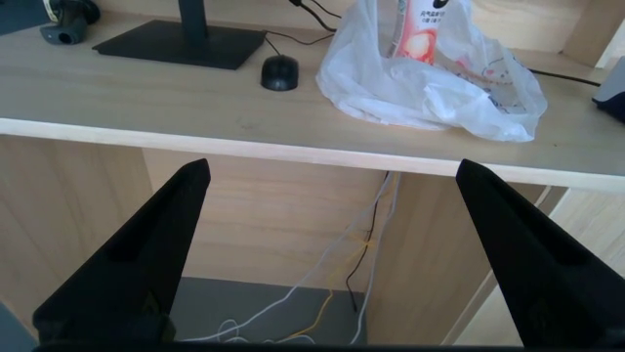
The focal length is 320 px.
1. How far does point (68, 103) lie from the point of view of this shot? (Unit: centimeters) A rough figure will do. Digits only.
36
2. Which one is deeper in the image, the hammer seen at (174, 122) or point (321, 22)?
not in frame
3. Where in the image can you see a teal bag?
not in this picture
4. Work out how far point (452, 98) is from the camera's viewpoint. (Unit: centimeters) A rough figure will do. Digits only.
31
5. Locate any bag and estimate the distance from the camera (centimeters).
(429, 67), 31 cm
